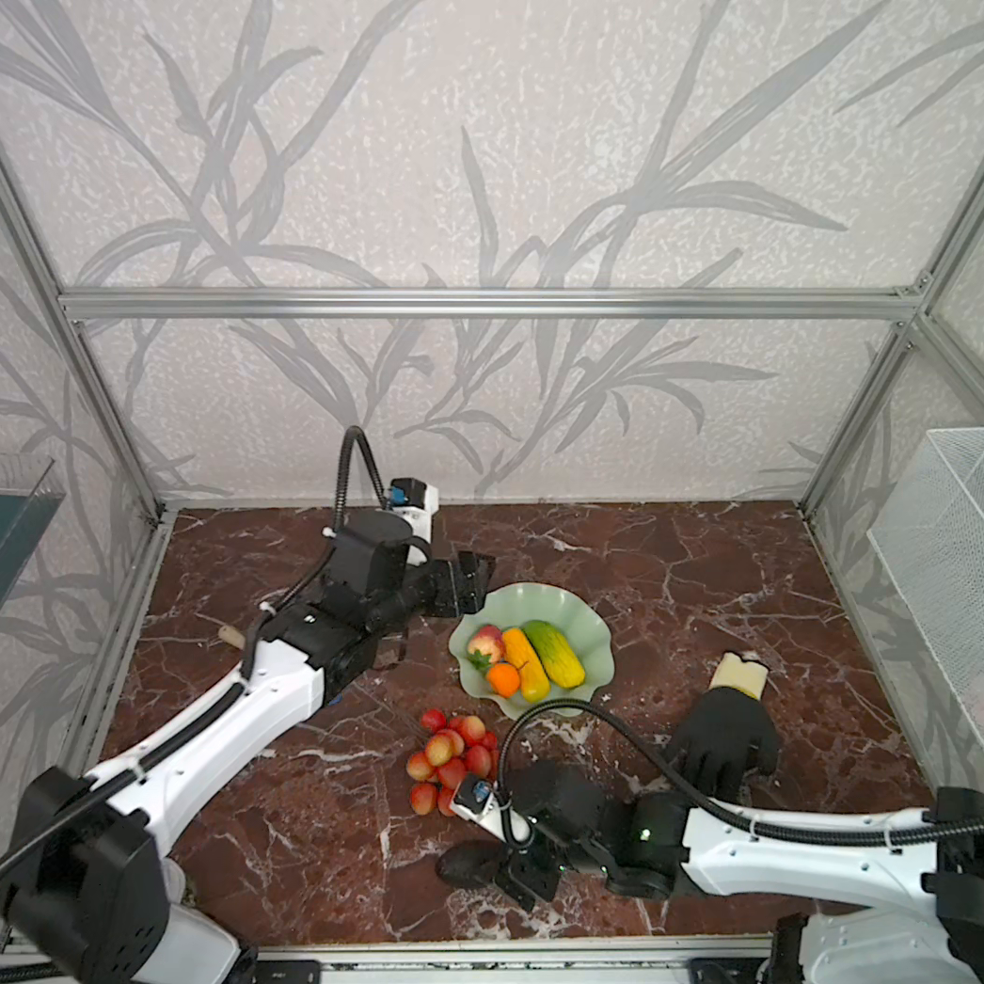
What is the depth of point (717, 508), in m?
1.24
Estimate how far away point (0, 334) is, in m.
0.87
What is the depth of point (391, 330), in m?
1.02
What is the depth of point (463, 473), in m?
1.23
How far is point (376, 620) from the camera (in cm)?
64.7
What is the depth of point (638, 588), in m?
1.12
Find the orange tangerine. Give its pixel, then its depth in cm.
(502, 678), 97.5 cm
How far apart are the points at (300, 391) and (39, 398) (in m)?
0.36
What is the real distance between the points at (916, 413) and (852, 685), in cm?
41.0
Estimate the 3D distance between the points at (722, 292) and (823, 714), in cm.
61.5
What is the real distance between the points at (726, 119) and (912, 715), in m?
0.85
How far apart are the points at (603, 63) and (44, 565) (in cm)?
94.6
